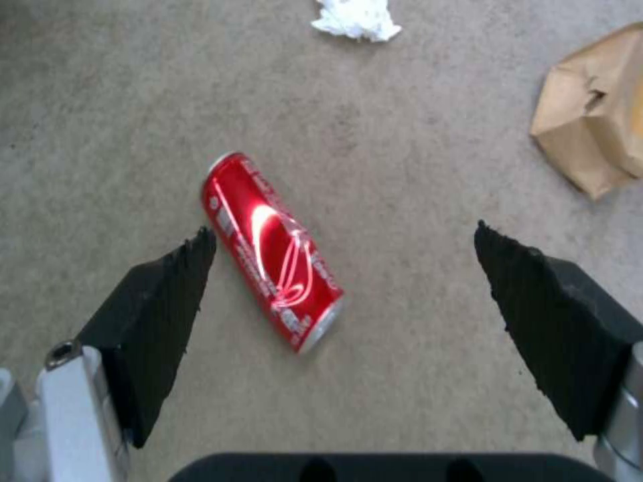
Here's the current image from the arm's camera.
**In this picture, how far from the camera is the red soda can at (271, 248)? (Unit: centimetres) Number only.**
27.5

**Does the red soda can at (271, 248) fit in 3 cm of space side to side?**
no

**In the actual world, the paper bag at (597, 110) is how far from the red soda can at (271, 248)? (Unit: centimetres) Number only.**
37.3

